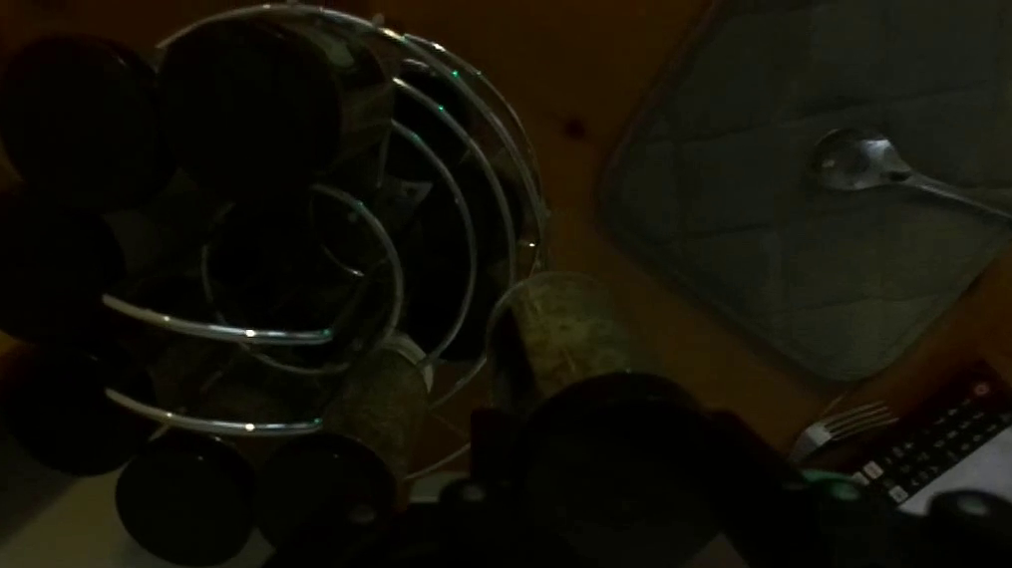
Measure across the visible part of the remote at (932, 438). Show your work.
True size ≈ 4.2 cm
Edges: (910, 410), (954, 465)
Size in pixels = sqrt((954 - 910)^2 + (465 - 410)^2) = 70 px
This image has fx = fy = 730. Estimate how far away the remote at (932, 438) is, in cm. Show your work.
Depth = focal length * true size / size in pixels = 730 * 4.2 / 70 = 43.8 cm
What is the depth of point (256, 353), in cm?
27.1
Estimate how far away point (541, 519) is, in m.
0.157
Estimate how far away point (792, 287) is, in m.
0.418
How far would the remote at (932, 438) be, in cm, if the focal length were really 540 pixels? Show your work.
Depth = focal length * true size / size in pixels = 540 * 4.2 / 70 = 32.4 cm
